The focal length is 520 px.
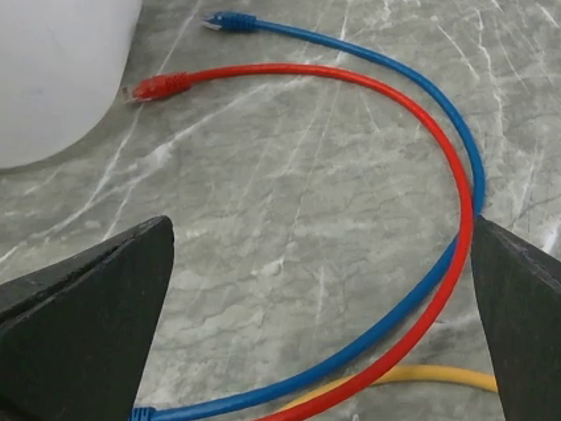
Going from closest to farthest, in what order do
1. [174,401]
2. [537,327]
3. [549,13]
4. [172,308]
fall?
[537,327] < [174,401] < [172,308] < [549,13]

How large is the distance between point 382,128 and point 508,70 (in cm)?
9.4

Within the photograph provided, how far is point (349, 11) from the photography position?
1.180 feet

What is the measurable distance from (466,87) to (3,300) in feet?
0.932

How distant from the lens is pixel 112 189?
30.9 cm

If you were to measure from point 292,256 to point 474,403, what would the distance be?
108 mm

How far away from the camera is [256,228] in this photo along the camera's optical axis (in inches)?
11.05

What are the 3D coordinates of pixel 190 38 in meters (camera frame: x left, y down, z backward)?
(0.063, -0.122, -0.368)

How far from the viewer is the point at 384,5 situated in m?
0.358

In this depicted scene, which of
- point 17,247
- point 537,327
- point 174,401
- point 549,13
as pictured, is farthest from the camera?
point 549,13

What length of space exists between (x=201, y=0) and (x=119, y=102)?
0.108 metres

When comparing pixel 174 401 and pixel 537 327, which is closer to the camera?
pixel 537 327

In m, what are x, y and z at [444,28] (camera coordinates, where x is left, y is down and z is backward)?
(-0.112, -0.125, -0.338)

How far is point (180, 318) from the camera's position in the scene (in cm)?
26.3

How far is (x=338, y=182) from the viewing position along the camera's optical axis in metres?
0.288

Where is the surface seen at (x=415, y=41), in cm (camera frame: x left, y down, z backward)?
(-9.0, -11.4, -33.5)

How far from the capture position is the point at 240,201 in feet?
0.956

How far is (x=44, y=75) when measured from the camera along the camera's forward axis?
0.890 ft

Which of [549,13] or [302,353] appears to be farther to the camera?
[549,13]

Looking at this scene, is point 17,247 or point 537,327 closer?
point 537,327

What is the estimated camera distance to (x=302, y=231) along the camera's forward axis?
0.276m

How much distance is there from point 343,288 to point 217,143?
4.72 inches

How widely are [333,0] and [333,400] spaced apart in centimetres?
27.9
